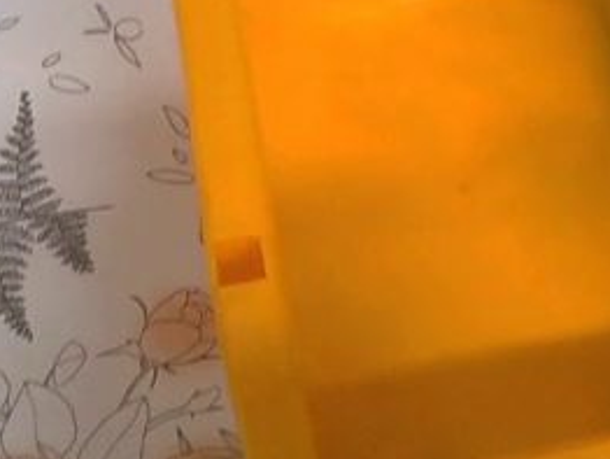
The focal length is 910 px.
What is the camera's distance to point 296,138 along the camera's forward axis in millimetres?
224

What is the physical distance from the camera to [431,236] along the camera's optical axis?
0.706 feet

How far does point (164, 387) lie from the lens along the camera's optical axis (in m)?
0.203

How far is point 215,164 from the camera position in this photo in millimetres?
145

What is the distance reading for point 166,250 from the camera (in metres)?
0.215

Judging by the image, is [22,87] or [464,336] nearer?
[464,336]

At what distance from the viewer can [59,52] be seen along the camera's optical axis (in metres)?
0.234

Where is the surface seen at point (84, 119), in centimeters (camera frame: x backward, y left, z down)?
(-22.7, 5.3, -2.7)

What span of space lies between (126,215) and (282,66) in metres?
0.054

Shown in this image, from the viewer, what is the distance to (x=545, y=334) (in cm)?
20.7

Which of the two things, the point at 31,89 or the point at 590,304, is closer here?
the point at 590,304

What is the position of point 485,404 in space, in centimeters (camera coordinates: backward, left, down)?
(-20.1, -4.1, 3.9)

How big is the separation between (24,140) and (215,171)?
9.7 cm

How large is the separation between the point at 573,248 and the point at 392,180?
0.047 metres

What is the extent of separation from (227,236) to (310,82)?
0.324 ft

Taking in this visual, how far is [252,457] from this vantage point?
0.138 meters

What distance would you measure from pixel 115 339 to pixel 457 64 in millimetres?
109

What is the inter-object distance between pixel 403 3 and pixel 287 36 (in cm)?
3.3

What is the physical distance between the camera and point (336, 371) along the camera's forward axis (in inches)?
8.01

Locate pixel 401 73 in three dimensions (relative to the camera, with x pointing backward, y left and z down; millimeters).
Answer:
(-231, -25, -40)

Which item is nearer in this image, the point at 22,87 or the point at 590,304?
the point at 590,304
